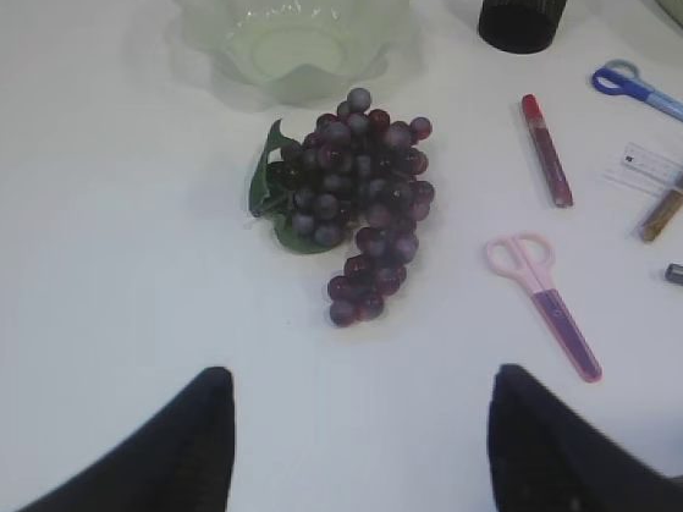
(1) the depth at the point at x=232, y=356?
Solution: 38.8 cm
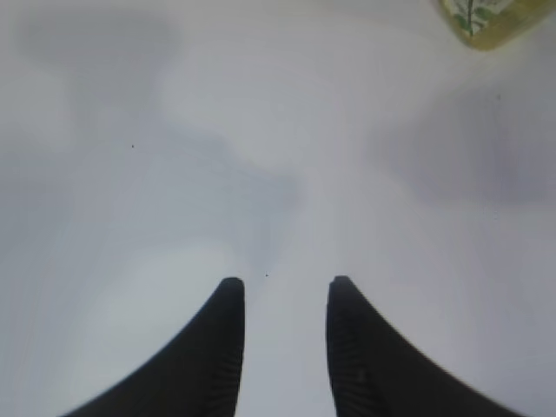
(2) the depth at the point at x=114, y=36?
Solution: 27.1 cm
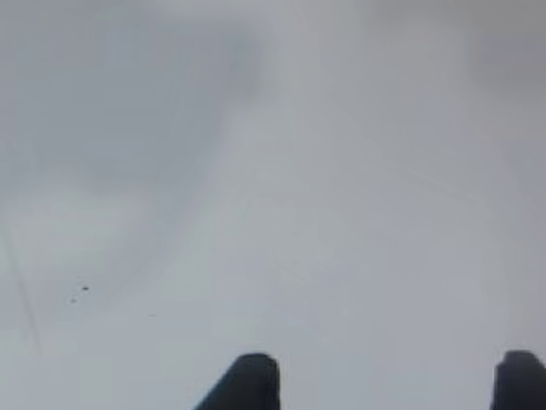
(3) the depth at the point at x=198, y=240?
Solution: 24.5 cm
